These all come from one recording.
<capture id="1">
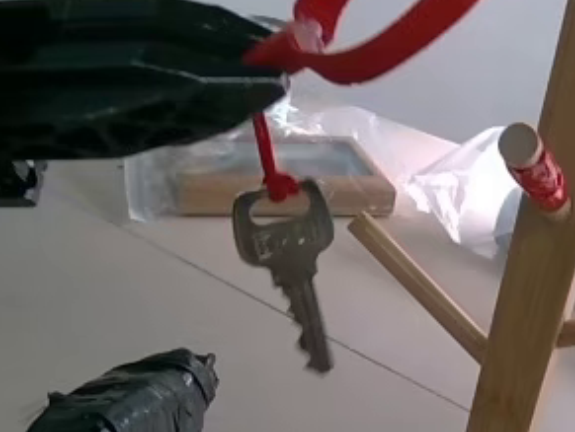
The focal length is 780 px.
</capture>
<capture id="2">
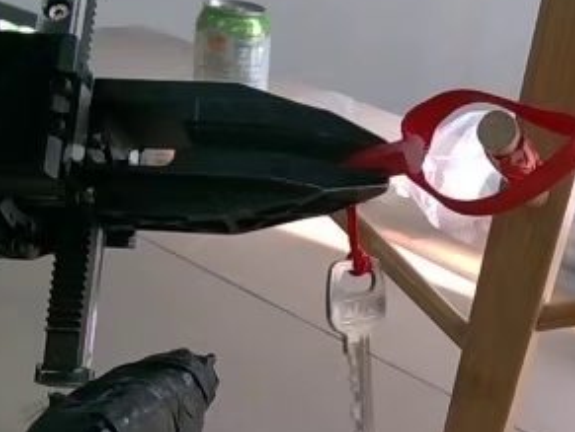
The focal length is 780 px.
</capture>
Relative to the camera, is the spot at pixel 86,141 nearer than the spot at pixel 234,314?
Yes
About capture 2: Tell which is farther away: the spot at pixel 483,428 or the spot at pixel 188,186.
The spot at pixel 483,428
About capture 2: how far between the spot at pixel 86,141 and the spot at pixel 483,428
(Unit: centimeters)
14.1 cm
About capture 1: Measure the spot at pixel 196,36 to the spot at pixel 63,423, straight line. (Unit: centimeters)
11.6 cm
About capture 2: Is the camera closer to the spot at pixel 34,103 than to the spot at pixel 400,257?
Yes
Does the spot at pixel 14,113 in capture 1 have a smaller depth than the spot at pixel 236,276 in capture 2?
Yes
